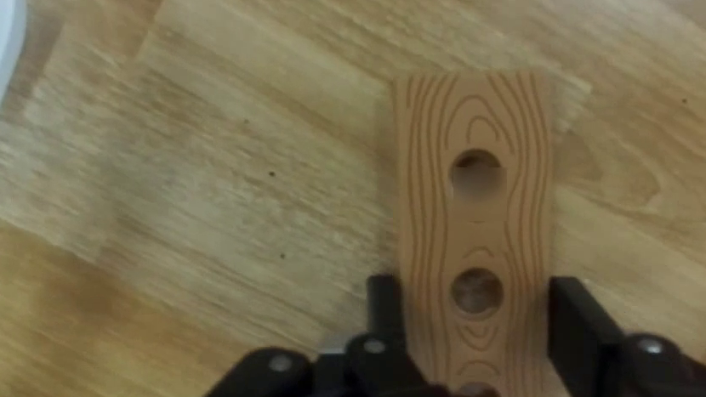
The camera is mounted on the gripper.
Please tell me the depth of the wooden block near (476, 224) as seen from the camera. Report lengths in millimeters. 157 millimeters.
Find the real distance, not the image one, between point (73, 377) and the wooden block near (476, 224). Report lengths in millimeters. 113 millimeters.
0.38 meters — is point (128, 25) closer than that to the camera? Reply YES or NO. YES.
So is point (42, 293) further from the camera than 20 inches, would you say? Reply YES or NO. NO.
